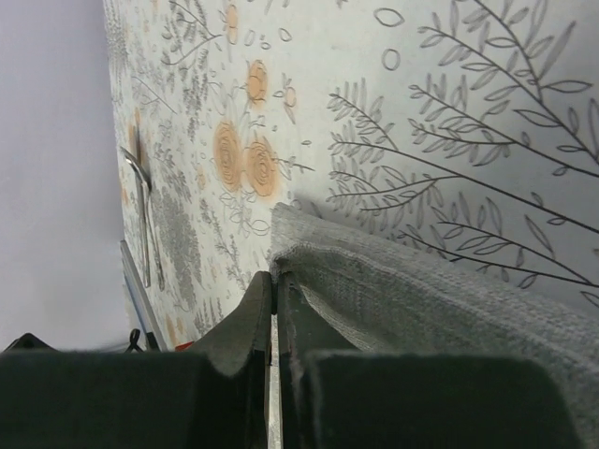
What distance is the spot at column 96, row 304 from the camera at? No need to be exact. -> 76 cm
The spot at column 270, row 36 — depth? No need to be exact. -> 17 cm
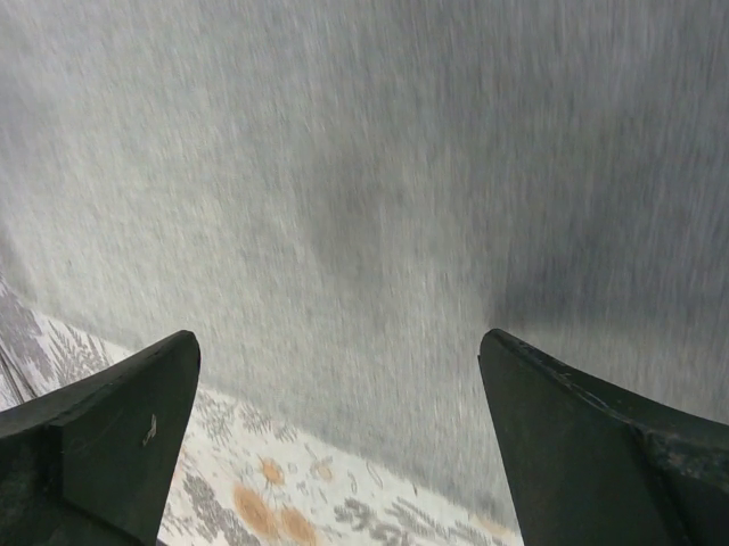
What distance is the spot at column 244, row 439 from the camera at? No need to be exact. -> 28 cm
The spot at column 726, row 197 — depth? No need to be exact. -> 11 cm
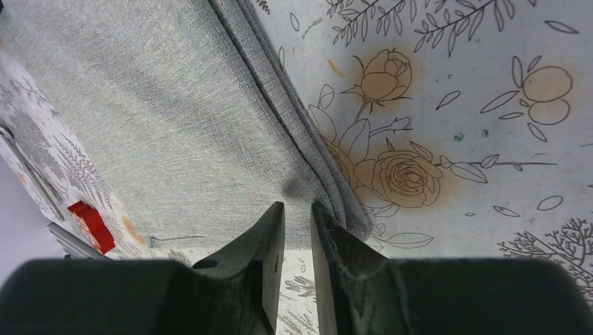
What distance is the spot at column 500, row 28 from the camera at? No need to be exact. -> 8 cm
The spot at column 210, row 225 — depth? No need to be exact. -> 22 cm
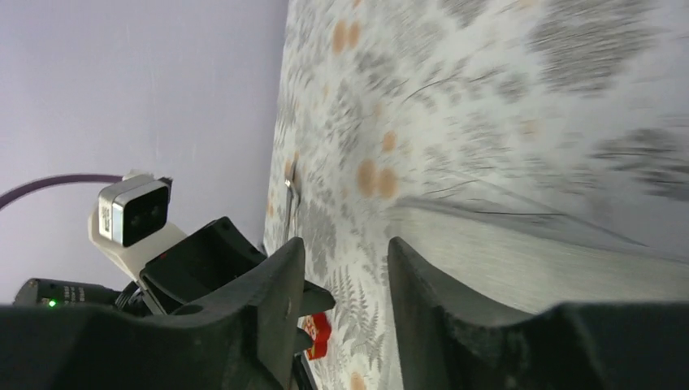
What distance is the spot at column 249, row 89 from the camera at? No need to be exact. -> 68 cm
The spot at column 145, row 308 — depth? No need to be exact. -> 28 cm
